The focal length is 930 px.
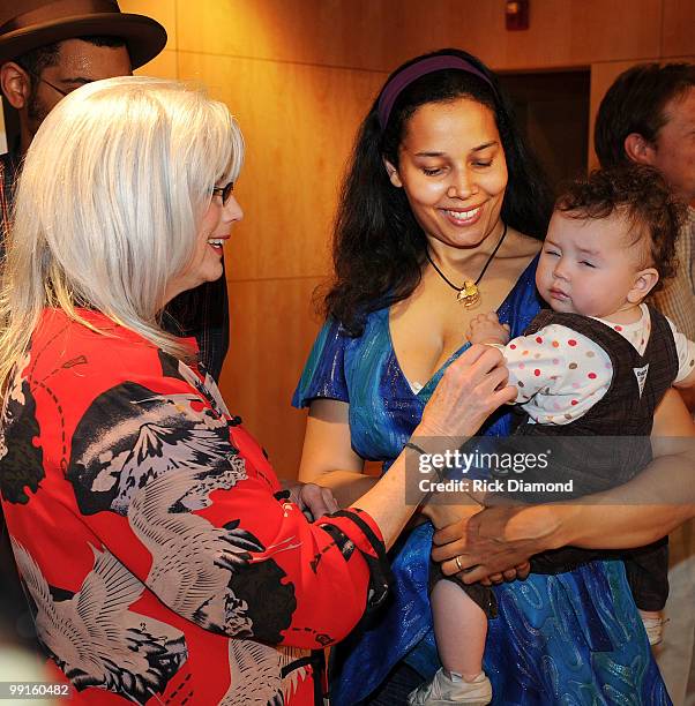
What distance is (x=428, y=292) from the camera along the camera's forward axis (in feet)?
5.03

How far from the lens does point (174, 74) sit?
3.01m

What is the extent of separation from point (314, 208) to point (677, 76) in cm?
173

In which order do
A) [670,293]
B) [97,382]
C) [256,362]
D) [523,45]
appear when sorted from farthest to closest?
[256,362]
[523,45]
[670,293]
[97,382]

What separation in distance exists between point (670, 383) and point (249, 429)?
2.11 metres

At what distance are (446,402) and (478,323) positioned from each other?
0.68 ft

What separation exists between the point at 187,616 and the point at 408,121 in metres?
0.86

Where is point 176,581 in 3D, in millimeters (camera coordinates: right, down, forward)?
(-172, 230, 937)

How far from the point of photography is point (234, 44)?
3.19 meters

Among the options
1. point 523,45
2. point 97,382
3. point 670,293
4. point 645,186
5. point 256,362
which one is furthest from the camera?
point 256,362

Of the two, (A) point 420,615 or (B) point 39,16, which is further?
(B) point 39,16

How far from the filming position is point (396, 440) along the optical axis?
4.69ft

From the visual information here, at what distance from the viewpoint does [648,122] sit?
1.92 metres

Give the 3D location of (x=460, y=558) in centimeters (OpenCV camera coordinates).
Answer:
(16, 29, 131)

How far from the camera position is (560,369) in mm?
1257

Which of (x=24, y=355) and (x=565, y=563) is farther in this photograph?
(x=565, y=563)

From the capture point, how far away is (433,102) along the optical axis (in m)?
1.44

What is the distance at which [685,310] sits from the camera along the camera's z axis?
1.60 metres

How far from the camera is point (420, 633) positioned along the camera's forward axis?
1410mm

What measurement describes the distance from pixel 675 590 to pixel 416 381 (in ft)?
2.84

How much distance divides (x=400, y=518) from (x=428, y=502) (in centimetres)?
23

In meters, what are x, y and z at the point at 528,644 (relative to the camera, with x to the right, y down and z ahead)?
(0.26, 0.42, 1.36)

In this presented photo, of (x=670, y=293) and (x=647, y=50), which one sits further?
(x=647, y=50)
